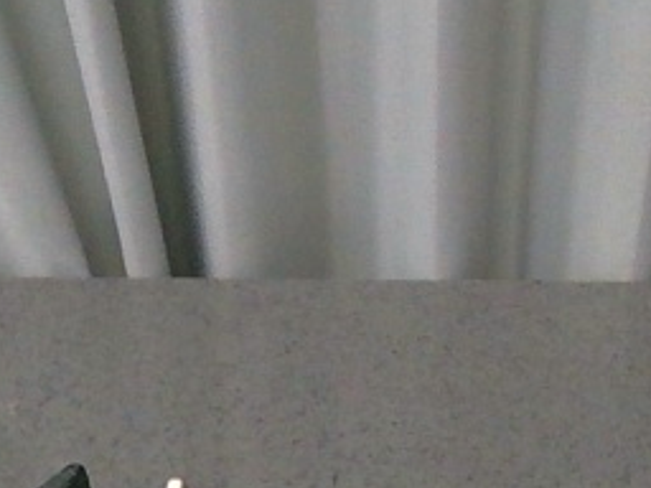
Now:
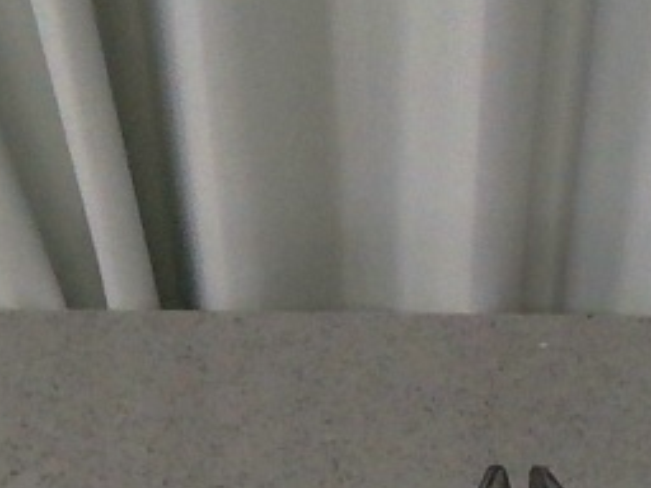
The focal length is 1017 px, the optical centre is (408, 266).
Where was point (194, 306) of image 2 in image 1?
[200, 274]
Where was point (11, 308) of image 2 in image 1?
[45, 276]
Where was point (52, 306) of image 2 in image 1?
[79, 274]
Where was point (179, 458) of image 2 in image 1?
[185, 387]
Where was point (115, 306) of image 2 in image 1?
[133, 274]
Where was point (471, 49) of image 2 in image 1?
[429, 50]
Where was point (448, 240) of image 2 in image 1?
[417, 216]
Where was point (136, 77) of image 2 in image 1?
[152, 77]
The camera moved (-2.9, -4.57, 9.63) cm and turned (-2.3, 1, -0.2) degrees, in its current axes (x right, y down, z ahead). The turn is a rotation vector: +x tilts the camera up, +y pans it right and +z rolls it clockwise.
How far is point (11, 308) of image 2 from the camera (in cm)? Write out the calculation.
In image 1: (45, 276)
Lens distortion: small
Corrected for the turn = (45, 276) rotated by (2.3, -1, 0.2) degrees = (25, 234)
Shift in y = 234 - 308 = -74 px
Pixels from centre = 234 - 266 = -32 px
Depth = (focal length * move down - pixels from centre * move ahead) / shift = (1017 * (-4.57) - (-32) * 9.63) / (-74) = (-4647.69 - (-308.16)) / (-74) = -4339.53 / (-74) = 58.6 cm
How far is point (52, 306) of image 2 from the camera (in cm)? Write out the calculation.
In image 1: (79, 274)
Lens distortion: small
Corrected for the turn = (79, 274) rotated by (2.3, -1, 0.2) degrees = (59, 232)
Shift in y = 232 - 306 = -74 px
Pixels from centre = 232 - 266 = -34 px
Depth = (focal length * move down - pixels from centre * move ahead) / shift = (1017 * (-4.57) - (-34) * 9.63) / (-74) = (-4647.69 - (-327.42)) / (-74) = -4320.27 / (-74) = 58.4 cm
